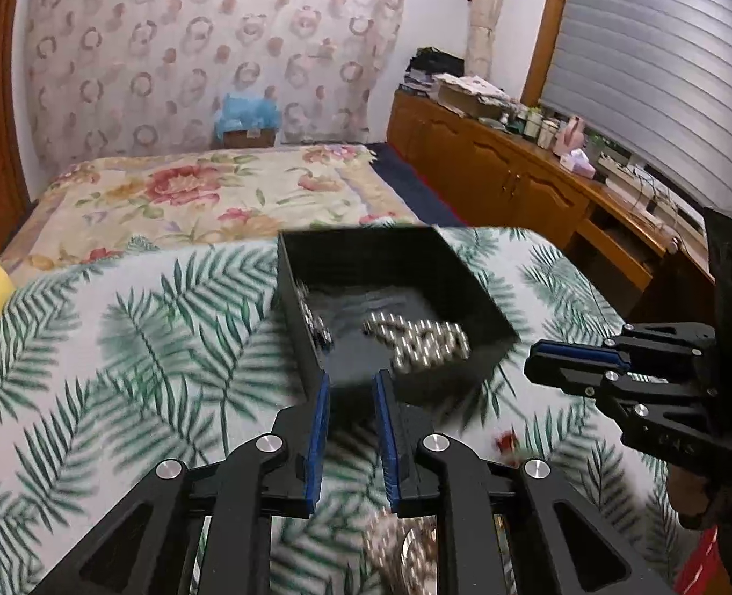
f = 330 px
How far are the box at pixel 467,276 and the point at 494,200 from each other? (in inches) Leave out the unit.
56.1

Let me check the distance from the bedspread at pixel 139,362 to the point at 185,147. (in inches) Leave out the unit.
75.8

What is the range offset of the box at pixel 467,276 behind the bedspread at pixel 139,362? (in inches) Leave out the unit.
2.0

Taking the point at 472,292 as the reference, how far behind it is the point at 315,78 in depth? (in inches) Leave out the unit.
56.5

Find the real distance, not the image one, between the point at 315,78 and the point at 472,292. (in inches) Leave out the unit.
78.3

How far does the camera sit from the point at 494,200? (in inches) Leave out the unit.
57.7

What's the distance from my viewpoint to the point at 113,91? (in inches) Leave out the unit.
44.7

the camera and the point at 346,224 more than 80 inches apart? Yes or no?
no

